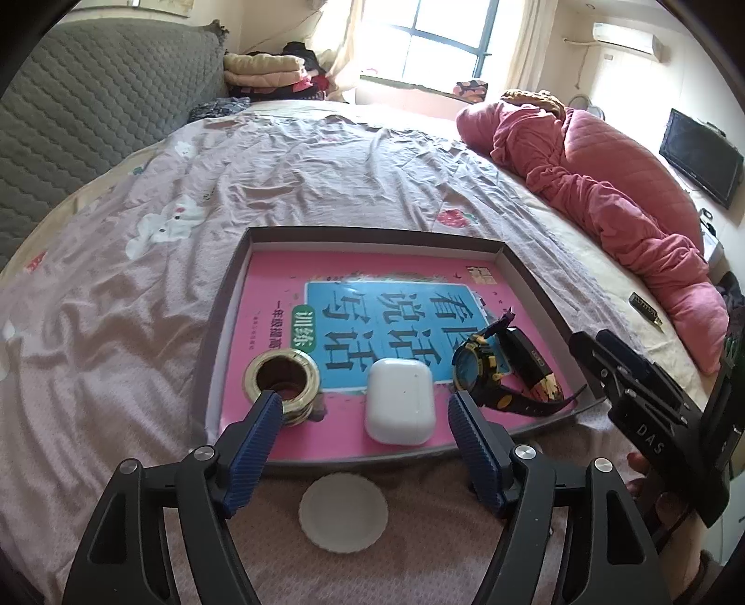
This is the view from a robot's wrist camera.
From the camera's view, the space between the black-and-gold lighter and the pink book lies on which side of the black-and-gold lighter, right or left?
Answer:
left
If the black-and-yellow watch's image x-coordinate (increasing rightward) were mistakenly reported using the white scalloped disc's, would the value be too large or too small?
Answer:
too small
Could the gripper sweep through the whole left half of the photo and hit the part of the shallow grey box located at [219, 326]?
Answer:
yes
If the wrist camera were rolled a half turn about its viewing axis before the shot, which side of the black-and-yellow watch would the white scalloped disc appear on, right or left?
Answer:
right
